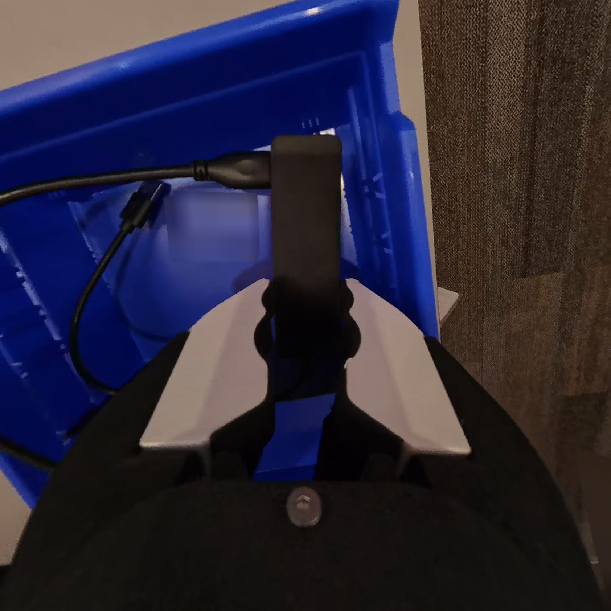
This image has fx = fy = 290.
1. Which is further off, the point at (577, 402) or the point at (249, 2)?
the point at (577, 402)
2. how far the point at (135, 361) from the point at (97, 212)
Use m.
0.112 m
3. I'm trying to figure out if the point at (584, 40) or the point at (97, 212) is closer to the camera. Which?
the point at (97, 212)
